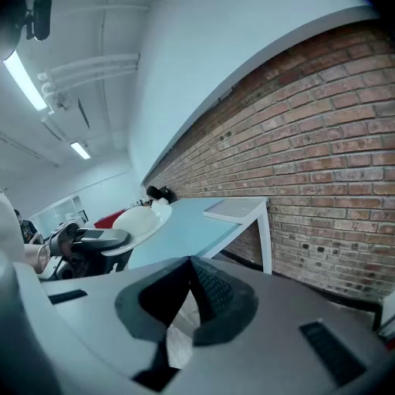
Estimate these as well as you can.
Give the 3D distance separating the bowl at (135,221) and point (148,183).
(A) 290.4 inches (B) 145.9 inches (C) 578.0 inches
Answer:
(B)
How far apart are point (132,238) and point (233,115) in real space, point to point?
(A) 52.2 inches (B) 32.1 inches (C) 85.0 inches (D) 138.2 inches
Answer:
(B)
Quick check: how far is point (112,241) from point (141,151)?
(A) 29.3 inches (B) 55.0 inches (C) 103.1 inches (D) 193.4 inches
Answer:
(C)
